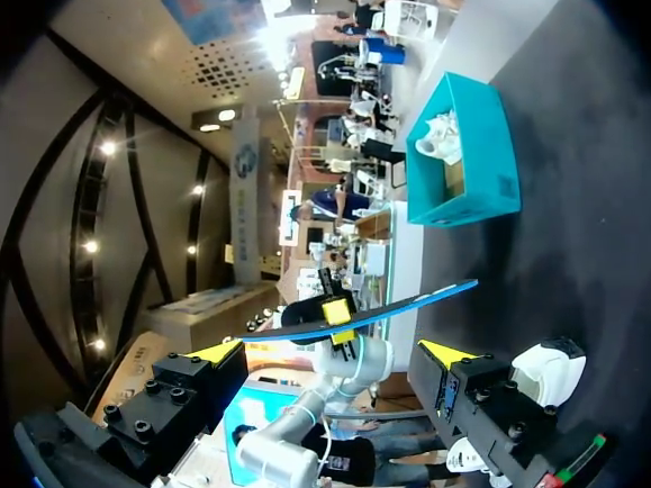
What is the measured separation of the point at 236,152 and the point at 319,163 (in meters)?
2.471

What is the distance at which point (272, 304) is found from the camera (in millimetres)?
7012

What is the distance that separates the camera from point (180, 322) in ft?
14.242

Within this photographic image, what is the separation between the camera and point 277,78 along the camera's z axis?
195.96 inches

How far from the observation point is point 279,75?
4.919 metres

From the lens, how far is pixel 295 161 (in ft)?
21.924

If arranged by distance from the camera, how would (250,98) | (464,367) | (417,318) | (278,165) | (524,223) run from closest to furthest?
(464,367) < (524,223) < (417,318) < (250,98) < (278,165)

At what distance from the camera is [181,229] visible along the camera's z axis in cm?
564.5

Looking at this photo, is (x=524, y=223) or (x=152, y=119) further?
(x=152, y=119)

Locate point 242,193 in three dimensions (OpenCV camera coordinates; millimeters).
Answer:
(-2422, -1479, 6517)

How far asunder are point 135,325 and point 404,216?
6.238 meters

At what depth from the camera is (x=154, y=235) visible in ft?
15.877

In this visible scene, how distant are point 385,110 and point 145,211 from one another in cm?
589.8

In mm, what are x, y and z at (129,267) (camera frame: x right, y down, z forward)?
(-4595, 448, 4131)

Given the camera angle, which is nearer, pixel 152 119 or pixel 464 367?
pixel 464 367

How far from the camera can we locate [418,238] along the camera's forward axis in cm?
138.0

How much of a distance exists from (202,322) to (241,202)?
3.543 metres

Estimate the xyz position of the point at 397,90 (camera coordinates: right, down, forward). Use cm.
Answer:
(139.3, -307.8, 383.6)

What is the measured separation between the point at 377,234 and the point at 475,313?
3.607 feet

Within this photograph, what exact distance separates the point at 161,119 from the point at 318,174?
16.199ft

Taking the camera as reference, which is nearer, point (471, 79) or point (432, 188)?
point (471, 79)

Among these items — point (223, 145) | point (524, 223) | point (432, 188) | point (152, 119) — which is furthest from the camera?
point (223, 145)

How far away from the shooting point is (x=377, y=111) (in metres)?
4.189
